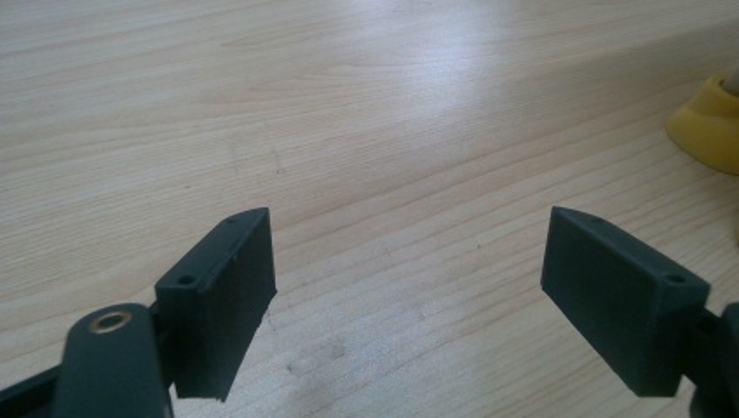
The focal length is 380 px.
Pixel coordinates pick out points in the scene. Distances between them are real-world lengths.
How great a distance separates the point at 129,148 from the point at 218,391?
176 mm

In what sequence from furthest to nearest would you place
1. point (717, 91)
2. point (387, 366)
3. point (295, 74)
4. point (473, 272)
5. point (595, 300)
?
point (295, 74)
point (717, 91)
point (473, 272)
point (387, 366)
point (595, 300)

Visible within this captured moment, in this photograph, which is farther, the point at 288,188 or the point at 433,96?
the point at 433,96

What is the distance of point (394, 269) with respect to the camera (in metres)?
0.159

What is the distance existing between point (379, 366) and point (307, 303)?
37mm

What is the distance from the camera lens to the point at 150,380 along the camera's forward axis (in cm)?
5.0

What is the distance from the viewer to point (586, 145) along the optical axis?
0.654 ft

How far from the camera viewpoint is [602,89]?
226 mm

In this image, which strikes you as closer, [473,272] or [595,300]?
[595,300]

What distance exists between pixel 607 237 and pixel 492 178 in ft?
0.358

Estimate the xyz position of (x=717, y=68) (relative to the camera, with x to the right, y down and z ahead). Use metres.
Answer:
(0.219, -0.088, 0.236)

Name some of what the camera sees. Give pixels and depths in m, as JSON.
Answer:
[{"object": "bag", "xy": [710, 122], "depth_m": 0.183}]

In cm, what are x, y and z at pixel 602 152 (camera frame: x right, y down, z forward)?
(12.2, -2.9, 19.7)

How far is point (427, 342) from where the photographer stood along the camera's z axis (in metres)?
0.141

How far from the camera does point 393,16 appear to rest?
275 mm

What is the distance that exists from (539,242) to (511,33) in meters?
0.168

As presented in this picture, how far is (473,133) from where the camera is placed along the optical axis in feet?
0.673

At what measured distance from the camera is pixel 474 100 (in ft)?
0.724
